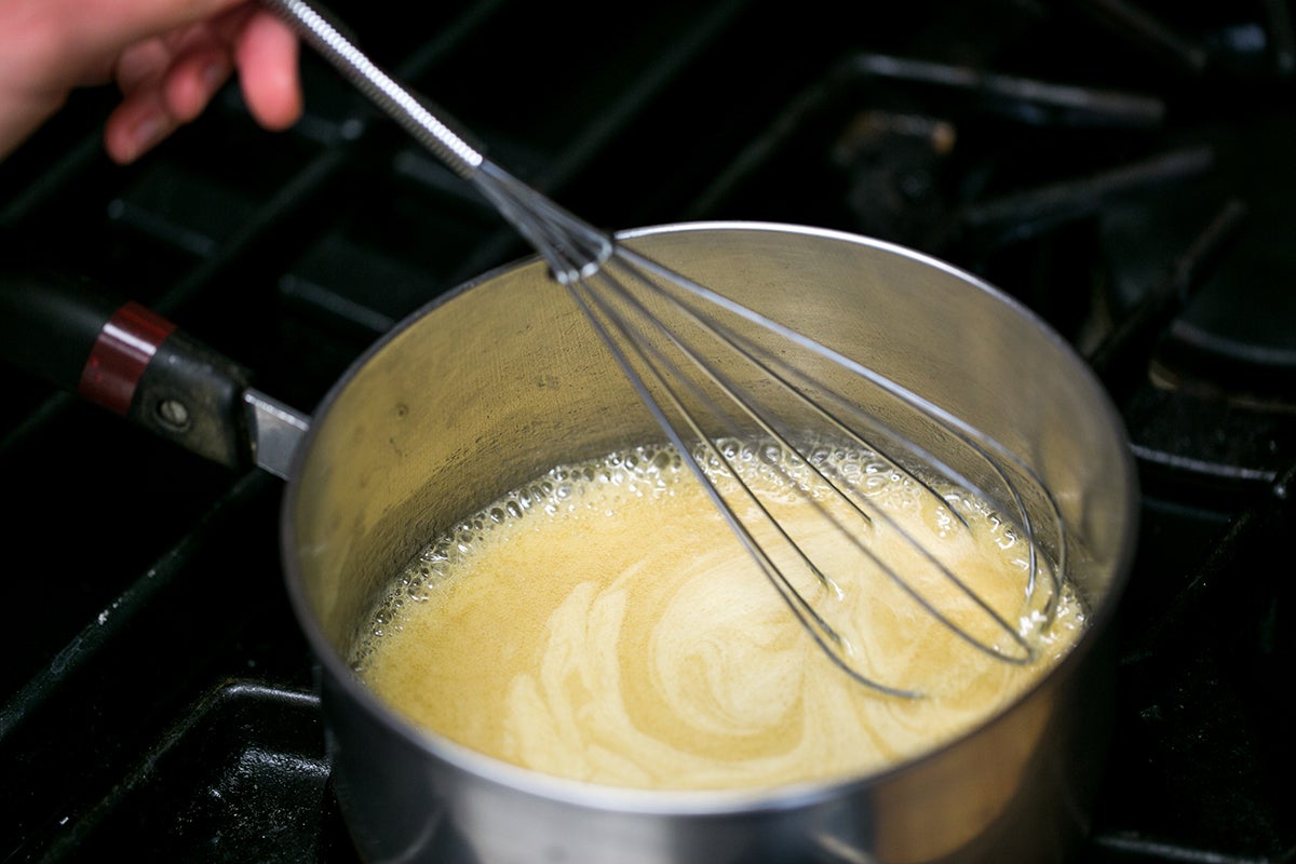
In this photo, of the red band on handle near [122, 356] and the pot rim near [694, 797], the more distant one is the red band on handle.
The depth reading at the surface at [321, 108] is 67.4 centimeters.
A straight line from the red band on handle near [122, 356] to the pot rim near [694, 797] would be 18.8 centimeters long.
